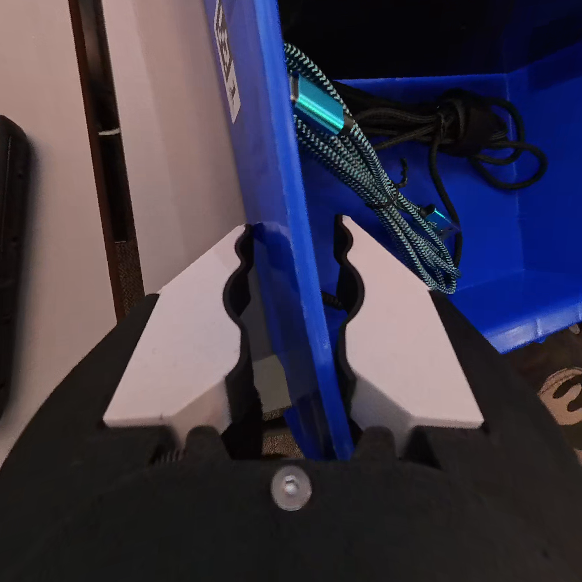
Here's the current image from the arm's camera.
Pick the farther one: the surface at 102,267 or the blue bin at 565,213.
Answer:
the blue bin at 565,213
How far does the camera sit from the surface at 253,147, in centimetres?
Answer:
approx. 9.8 cm
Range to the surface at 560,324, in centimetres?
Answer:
approx. 18.0 cm
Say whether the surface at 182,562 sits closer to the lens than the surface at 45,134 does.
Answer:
yes
